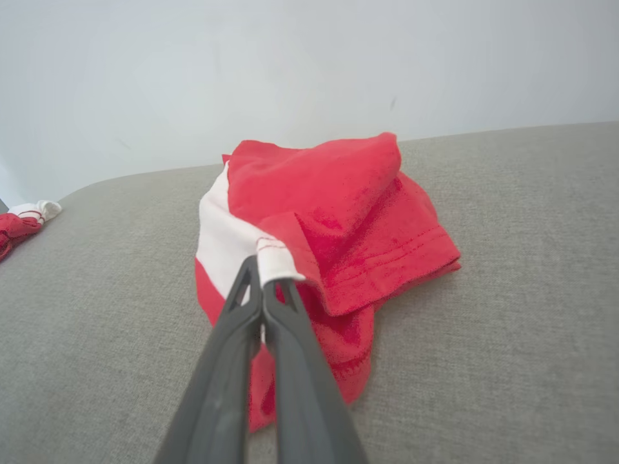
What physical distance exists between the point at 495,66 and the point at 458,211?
0.363m

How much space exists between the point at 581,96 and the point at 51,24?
93.0cm

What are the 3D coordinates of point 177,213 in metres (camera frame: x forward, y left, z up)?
(0.317, 0.136, 0.019)

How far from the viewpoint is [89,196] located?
0.433 m

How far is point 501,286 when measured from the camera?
17.5 centimetres

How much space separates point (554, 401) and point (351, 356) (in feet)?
0.265

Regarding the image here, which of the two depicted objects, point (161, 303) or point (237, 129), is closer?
point (161, 303)

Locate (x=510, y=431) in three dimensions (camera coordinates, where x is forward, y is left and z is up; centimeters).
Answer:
(12.2, -7.8, -7.7)

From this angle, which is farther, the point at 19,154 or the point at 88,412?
the point at 19,154

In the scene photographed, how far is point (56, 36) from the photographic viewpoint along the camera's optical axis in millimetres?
611

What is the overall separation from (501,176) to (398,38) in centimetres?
32.9

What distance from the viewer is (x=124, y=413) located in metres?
0.157

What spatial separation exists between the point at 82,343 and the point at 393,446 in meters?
0.206

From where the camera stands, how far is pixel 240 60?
562 mm

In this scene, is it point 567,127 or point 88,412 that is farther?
point 567,127

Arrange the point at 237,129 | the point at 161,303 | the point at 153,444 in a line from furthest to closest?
1. the point at 237,129
2. the point at 161,303
3. the point at 153,444

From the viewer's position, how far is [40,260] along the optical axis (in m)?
0.298

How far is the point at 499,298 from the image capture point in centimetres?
16.9

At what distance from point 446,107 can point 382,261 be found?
0.457 metres

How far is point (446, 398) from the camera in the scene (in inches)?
5.33

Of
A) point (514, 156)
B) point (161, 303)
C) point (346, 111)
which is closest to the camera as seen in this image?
point (161, 303)

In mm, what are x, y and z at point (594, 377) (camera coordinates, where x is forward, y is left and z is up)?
(131, -115, -59)

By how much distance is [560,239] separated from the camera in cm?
19.4
